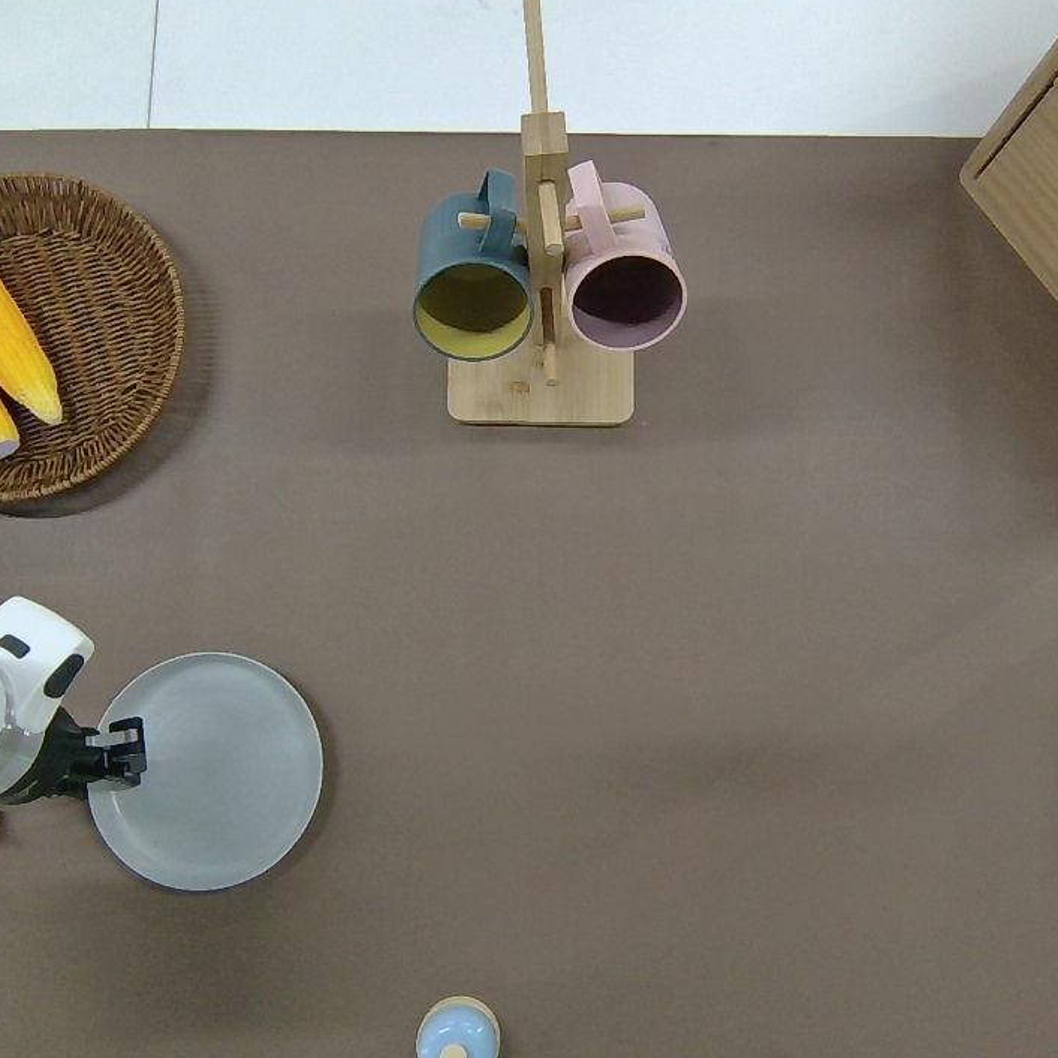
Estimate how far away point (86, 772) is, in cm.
75.1
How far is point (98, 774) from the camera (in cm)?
76.2
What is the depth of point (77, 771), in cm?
74.4
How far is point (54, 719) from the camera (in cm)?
69.8
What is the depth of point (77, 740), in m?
0.72
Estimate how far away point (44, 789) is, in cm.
69.8
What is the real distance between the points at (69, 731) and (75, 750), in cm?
1.6
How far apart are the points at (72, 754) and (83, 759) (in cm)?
2.5
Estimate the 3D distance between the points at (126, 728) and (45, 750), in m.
0.07
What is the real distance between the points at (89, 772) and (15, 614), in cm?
14.7
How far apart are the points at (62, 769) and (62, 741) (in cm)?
2.1
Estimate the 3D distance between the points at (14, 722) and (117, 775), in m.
0.17
